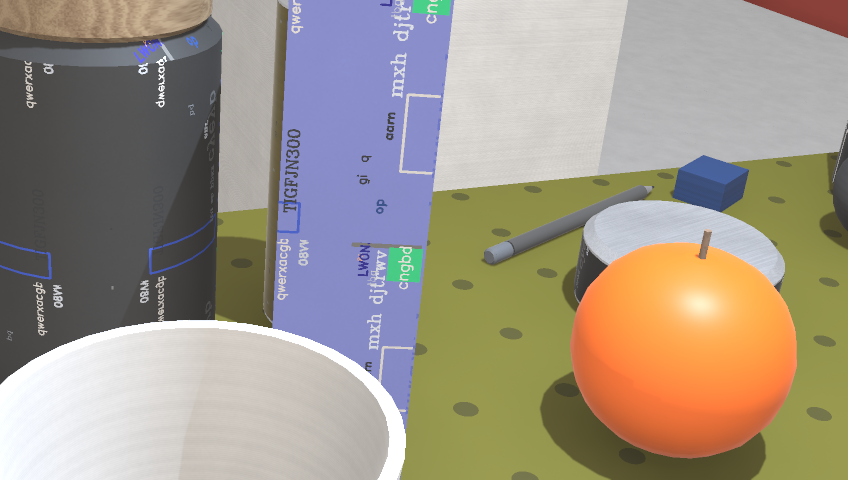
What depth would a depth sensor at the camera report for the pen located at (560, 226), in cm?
55.9 cm
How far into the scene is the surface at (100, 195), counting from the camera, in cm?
33.2 cm
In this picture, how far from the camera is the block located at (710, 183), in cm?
60.7 cm
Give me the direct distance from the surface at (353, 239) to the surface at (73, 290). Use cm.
9.6 cm
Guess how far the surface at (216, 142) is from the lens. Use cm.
36.2 cm
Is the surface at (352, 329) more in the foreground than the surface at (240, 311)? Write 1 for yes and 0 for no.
1
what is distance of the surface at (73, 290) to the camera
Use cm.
34.3 cm
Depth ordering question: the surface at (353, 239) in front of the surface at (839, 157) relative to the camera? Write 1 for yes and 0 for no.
1
